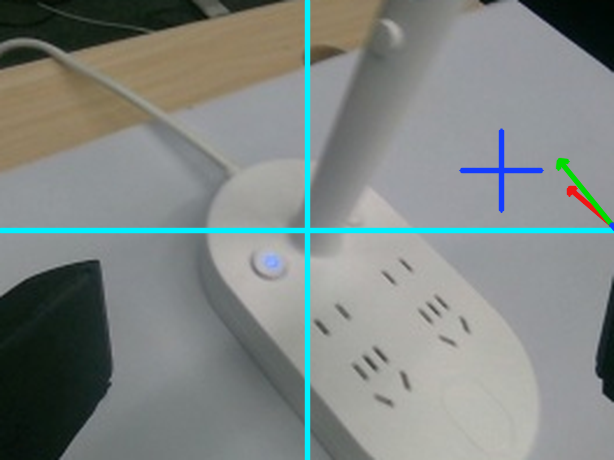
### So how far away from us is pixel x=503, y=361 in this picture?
22.4 centimetres

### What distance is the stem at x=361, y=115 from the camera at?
17.0 centimetres

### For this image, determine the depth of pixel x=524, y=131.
38.9 centimetres

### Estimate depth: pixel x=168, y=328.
22.7 centimetres

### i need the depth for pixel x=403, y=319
22.2 centimetres

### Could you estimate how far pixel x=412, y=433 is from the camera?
19.4 centimetres

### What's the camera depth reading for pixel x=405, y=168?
33.0 centimetres

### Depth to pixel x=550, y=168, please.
37.0 centimetres

